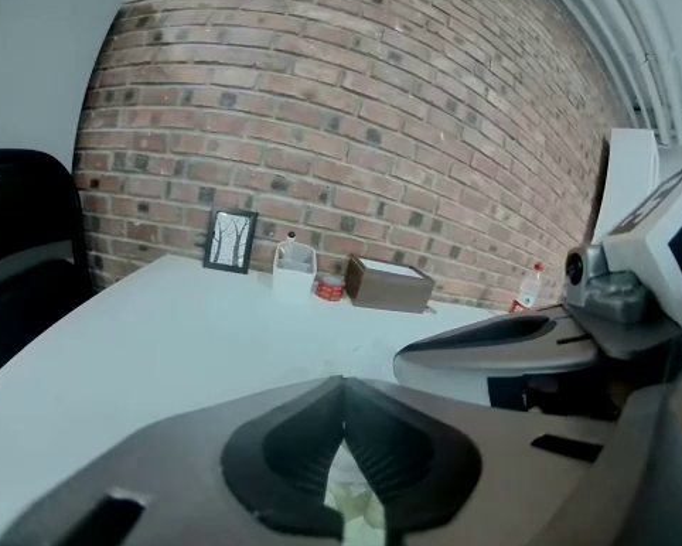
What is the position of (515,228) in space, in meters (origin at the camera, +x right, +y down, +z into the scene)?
(0.661, -0.169, 0.668)

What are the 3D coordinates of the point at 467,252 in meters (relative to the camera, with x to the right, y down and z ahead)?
(0.427, -0.069, 0.657)

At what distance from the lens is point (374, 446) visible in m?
0.074

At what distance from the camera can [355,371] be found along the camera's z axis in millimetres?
299

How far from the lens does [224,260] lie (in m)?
0.478

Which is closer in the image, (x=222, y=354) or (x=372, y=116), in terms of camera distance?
(x=222, y=354)

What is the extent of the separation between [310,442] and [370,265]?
47.7cm

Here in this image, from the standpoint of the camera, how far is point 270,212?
1.646 ft

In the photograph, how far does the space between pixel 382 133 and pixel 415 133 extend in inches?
3.71

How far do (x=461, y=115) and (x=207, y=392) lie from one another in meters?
0.831

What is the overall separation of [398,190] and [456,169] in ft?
0.665

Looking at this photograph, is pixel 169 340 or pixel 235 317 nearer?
pixel 169 340

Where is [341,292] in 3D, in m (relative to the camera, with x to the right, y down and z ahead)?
(0.002, 0.045, 0.494)

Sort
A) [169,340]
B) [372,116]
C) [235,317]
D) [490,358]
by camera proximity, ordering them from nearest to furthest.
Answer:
[490,358], [169,340], [235,317], [372,116]

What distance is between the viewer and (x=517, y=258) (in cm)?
72.2

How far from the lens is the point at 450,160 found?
1.753 feet

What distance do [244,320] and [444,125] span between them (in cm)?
69.1

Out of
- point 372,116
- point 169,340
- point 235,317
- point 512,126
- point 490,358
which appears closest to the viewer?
point 490,358

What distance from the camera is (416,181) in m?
0.541

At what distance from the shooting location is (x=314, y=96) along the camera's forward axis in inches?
16.53

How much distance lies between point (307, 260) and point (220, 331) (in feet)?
0.941

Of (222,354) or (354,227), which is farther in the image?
(354,227)

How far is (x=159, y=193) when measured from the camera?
42.2cm
